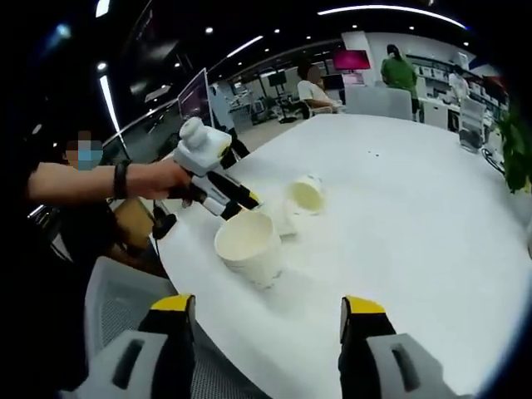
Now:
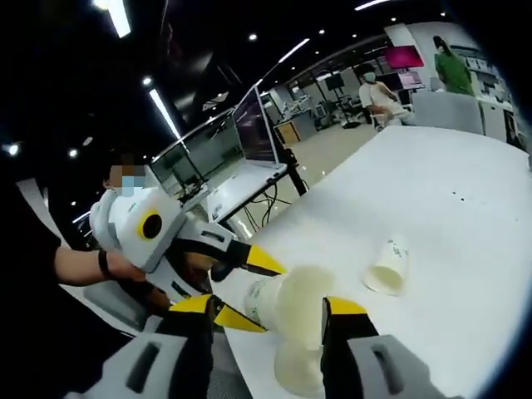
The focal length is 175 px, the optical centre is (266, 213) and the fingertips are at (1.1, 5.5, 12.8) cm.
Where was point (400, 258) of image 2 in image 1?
[314, 181]
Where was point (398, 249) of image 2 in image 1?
[312, 176]
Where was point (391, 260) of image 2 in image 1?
[306, 180]
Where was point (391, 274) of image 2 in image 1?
[309, 190]
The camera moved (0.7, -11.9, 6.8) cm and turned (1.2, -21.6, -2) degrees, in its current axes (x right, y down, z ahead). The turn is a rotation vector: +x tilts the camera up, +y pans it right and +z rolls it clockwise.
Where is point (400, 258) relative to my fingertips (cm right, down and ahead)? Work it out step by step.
In image 1: (314, 181)
Lens distortion: too large to triangulate
Depth by eye ≈ 20.2 cm
Right of the camera ≈ 20.2 cm
Down from the camera ≈ 6.8 cm
From the fingertips = (right, down, depth) - fingertips = (20.2, 6.8, 20.2) - (1.1, 5.5, 12.8) = (19.1, 1.3, 7.4) cm
If I closed now, would that point be between the fingertips? no
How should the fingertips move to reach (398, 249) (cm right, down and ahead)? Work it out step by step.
In image 1: (312, 176)
Lens distortion: too large to triangulate
Depth by eye ≈ 21.3 cm
Right of the camera ≈ 20.7 cm
Down from the camera ≈ 5.7 cm
From the fingertips = (right, down, depth) - fingertips = (20.7, 5.7, 21.3) - (1.1, 5.5, 12.8) = (19.6, 0.2, 8.5) cm
If I closed now, would that point be between the fingertips? no
